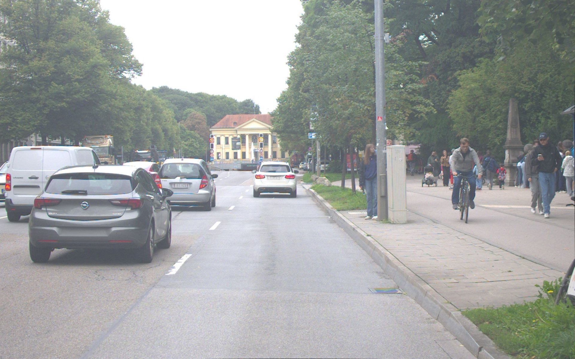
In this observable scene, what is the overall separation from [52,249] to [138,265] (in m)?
1.27

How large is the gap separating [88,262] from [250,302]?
4.45 meters

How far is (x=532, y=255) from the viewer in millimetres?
13868

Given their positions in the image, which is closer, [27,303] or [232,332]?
[232,332]

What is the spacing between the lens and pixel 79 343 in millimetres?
8446

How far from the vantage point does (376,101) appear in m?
27.8

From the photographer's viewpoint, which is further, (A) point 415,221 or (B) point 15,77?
(B) point 15,77

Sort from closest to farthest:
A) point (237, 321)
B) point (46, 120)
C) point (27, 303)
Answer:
point (237, 321) < point (27, 303) < point (46, 120)

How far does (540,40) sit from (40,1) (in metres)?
75.5

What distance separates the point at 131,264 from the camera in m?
14.6

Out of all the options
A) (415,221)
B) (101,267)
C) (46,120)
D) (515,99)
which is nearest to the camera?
(101,267)

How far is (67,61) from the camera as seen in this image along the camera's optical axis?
3129 inches

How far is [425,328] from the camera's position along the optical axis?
961 cm

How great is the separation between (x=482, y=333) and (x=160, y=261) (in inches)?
284

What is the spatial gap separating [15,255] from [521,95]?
36064mm

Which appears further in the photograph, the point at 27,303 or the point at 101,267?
the point at 101,267

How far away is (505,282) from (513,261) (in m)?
1.99

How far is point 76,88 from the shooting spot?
3110 inches

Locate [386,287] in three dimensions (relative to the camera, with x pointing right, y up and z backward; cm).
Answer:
(124, -137, -1263)

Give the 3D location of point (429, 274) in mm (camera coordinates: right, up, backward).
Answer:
(1729, -1180, -12362)

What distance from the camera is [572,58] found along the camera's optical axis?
7.54 metres

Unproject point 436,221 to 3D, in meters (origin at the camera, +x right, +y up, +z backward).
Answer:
(3.12, -0.95, -21.25)

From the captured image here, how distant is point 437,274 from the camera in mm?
12431
